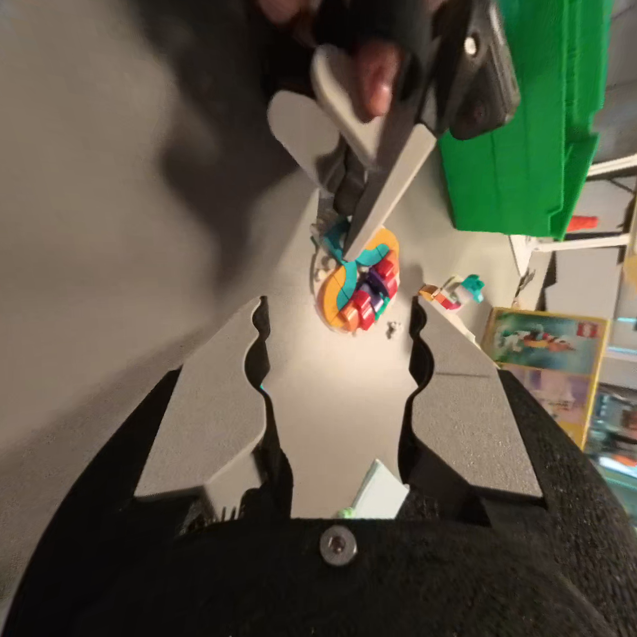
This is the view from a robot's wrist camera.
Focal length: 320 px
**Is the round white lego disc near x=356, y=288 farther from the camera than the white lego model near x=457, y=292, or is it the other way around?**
The white lego model is deeper.

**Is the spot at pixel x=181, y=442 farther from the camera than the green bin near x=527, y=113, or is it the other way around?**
The green bin near x=527, y=113 is deeper.

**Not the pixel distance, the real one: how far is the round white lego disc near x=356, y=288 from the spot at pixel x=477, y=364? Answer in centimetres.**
I get 8.3 cm.

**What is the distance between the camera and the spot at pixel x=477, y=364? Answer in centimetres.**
It's about 8.9 cm away.

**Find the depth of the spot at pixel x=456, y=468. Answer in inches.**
It's about 2.5 in away.

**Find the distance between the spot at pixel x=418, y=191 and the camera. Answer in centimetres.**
28.6 cm, roughly.

